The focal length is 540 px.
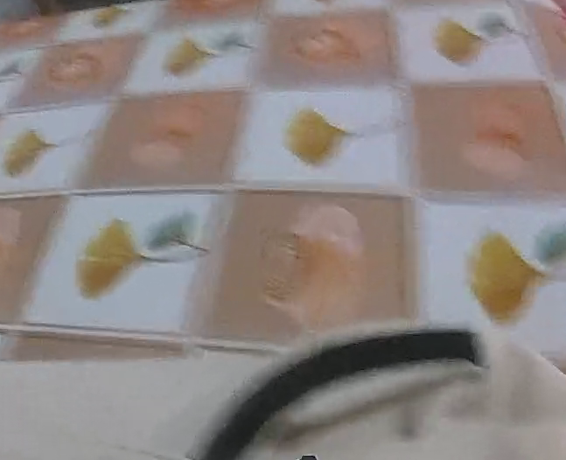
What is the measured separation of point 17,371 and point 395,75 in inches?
11.37

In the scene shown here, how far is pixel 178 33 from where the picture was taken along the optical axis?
428mm

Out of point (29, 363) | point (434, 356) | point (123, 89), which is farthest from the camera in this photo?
point (123, 89)

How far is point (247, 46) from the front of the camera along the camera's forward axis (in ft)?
1.308

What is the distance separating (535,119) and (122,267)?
0.845ft

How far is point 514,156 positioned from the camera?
289mm

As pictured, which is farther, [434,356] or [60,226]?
[60,226]

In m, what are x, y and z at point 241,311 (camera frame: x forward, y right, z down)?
(0.247, -0.019, 0.038)

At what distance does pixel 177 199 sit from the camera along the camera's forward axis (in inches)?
11.81

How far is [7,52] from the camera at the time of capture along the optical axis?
1.494 ft

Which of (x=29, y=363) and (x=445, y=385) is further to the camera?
(x=29, y=363)

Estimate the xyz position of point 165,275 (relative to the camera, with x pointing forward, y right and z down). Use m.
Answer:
(0.266, -0.058, 0.022)

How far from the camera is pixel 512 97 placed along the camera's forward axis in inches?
12.50

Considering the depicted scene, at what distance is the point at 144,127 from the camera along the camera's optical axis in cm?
34.9

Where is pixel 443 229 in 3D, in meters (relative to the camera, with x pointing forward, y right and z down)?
(0.267, 0.081, -0.003)

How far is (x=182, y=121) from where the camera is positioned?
1.138 feet

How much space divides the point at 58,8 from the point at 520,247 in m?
1.286

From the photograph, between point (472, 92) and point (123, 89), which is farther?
point (123, 89)

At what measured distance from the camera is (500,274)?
244 millimetres

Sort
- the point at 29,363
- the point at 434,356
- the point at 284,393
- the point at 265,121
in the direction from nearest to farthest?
the point at 284,393 < the point at 434,356 < the point at 29,363 < the point at 265,121

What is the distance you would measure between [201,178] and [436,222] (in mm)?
132

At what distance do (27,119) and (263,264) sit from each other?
0.242 metres

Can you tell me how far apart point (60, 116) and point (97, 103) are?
29mm
